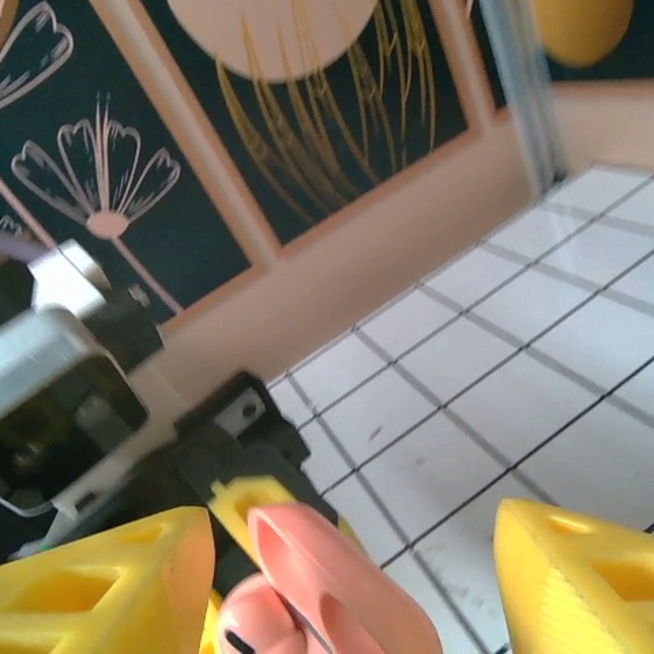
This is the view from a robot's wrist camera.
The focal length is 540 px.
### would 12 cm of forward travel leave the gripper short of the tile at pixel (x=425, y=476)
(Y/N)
Y.

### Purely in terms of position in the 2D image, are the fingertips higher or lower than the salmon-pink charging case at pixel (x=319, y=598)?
Higher.

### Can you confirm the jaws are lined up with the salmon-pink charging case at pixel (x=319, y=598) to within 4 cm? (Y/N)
Y.

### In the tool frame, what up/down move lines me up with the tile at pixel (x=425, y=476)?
23.9 cm down.

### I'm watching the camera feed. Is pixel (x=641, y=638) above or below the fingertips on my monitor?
Below.

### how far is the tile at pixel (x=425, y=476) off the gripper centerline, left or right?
7.0 cm to the right.

